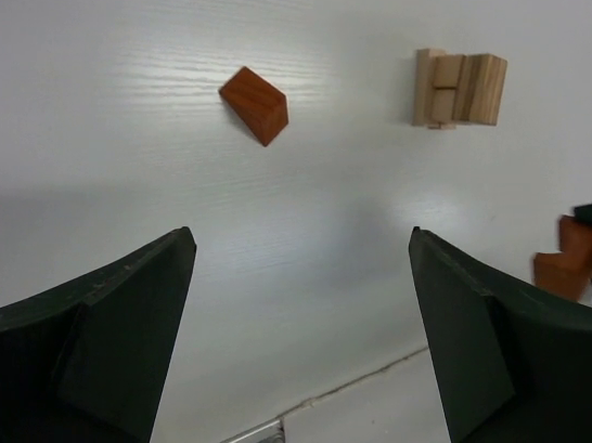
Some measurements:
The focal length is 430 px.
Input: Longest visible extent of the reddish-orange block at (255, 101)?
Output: roughly 5.4 centimeters
